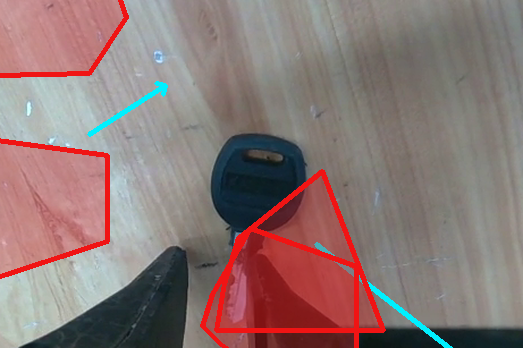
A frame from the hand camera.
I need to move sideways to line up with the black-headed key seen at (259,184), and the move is 13 millimeters to the right.
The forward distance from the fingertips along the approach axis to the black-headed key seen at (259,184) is 11 millimeters.
